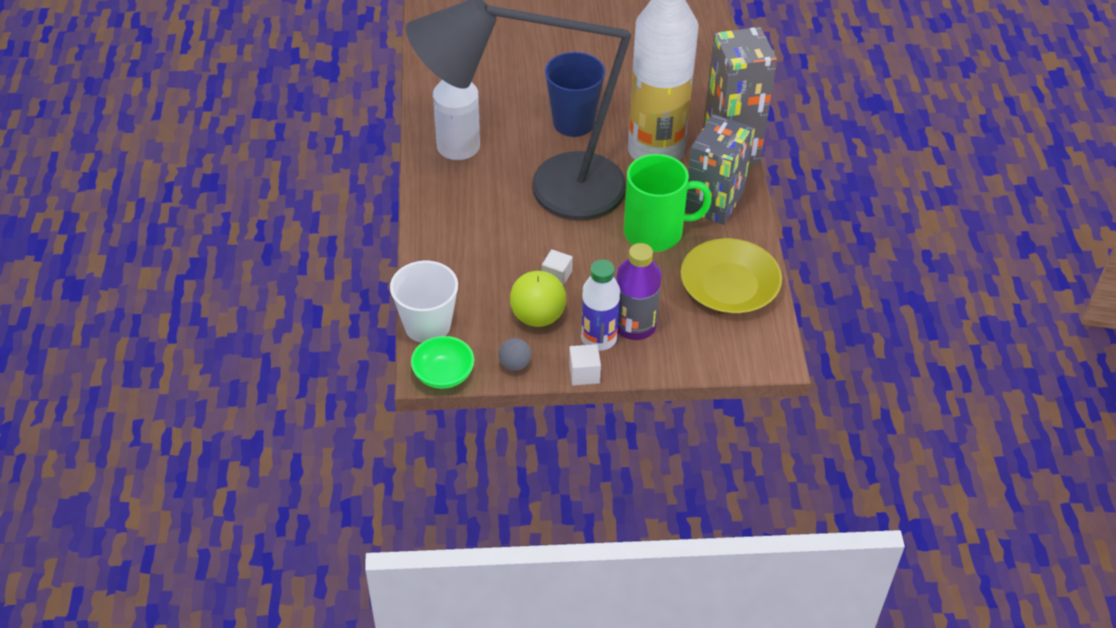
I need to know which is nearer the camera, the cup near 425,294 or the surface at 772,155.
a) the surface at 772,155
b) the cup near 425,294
b) the cup near 425,294
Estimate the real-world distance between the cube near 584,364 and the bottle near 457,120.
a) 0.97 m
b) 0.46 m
b) 0.46 m
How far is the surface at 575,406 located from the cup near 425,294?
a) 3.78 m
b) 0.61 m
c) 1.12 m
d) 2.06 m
c) 1.12 m
